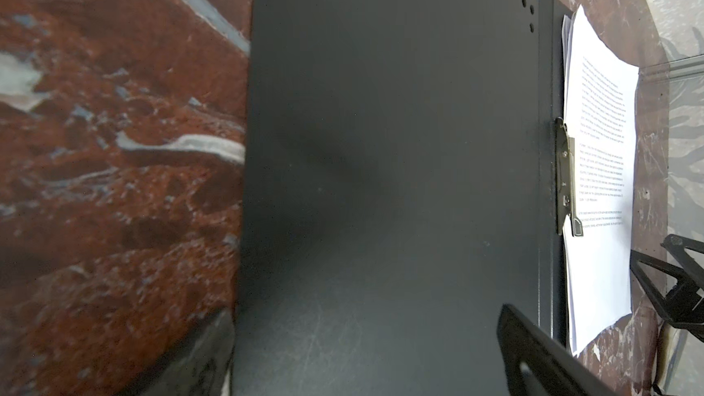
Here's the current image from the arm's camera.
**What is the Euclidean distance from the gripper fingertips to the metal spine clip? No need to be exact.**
0.25 m

